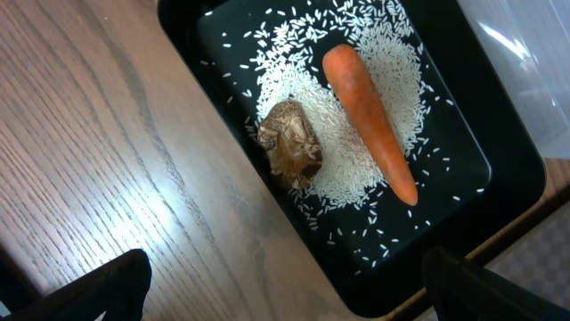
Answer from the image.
Say the move that gets the fingers lined up with the smooth tapered orange carrot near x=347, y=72. I need it in meters.
Right 0.044 m, up 0.037 m
Do we move right or left to line up with the shallow black tray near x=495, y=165?
Right
Would the shallow black tray remain out ahead of the end effector after it moves 0.087 m forward?
Yes
Forward gap along the gripper's axis between gripper tips and the smooth tapered orange carrot (meters)?
0.145 m
